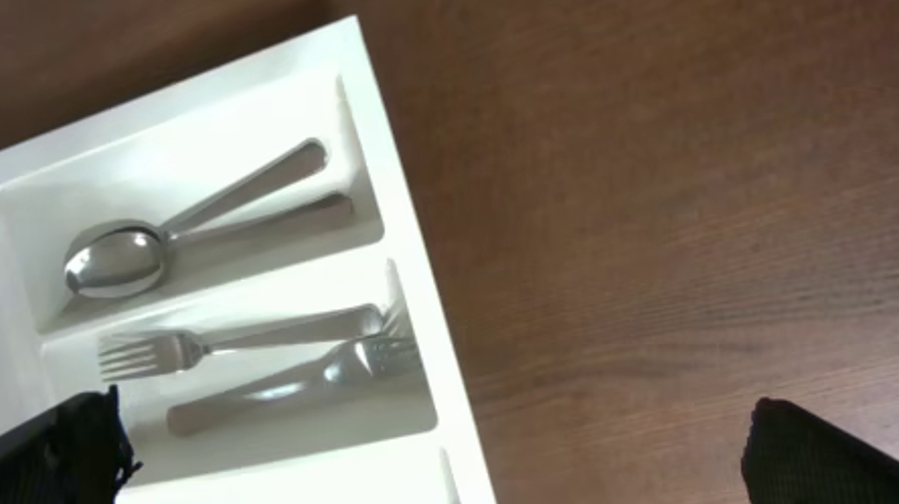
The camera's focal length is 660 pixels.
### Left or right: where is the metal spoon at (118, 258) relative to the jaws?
left

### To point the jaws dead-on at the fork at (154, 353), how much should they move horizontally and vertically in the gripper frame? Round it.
left: 18 centimetres, down: 20 centimetres

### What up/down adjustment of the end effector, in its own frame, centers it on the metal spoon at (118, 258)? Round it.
down: 14 centimetres

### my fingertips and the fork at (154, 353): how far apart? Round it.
roughly 38 centimetres

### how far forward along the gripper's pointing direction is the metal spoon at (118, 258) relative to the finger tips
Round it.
roughly 29 centimetres

